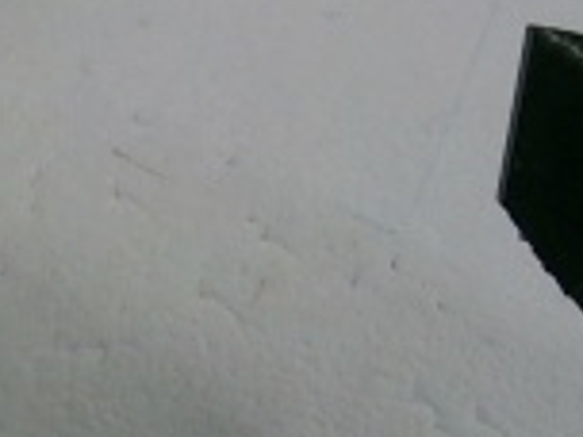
What distance is pixel column 439, row 93 from the camera at?
[A] 1.309 meters
[B] 0.714 meters
[C] 0.389 meters
[D] 0.212 meters
[D] 0.212 meters
If I drew a straight line from pixel column 243, row 1 to pixel column 500, row 105, how long would it be?
[A] 0.738 meters
[B] 0.336 meters
[C] 0.070 meters
[D] 0.153 meters
[C] 0.070 meters
Could you estimate how far pixel column 462, row 216 is from the camera?
[A] 0.193 meters
[B] 0.315 meters
[A] 0.193 meters
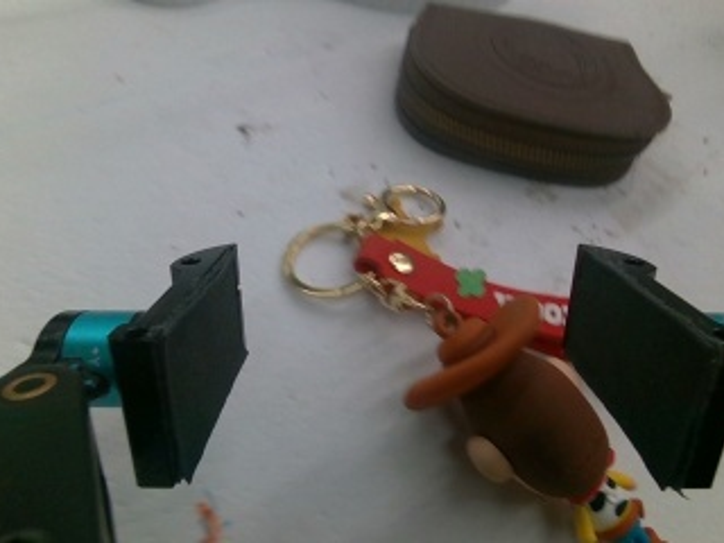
What distance is pixel column 216, row 98 from the camera at?
[A] 0.200 meters
[B] 0.310 meters
[A] 0.200 meters
If I drew a straight line from pixel column 501, row 87 to pixel column 528, row 399, how long would it be?
[A] 0.199 meters
[B] 0.078 meters
[C] 0.124 meters
[C] 0.124 meters
Could you estimate how far pixel column 152, row 494 is from the camera?
[A] 0.110 meters
[B] 0.194 meters
[A] 0.110 meters
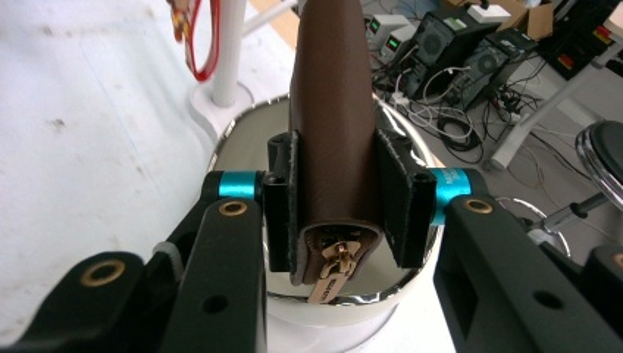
What distance is pixel column 146, row 116 from the camera at?
[A] 0.273 meters
[B] 0.878 meters
[C] 1.577 meters
[D] 0.489 meters
[A] 0.273 meters
If I drew a straight line from pixel column 146, row 116 to pixel column 535, row 212, how long would it be?
[A] 5.615 meters
[B] 3.556 meters
[C] 2.252 meters
[D] 1.426 meters
[D] 1.426 meters
Could you estimate how far pixel column 124, row 91 is from the camera?
[A] 0.499 meters
[B] 0.885 meters
[C] 0.281 meters
[C] 0.281 meters
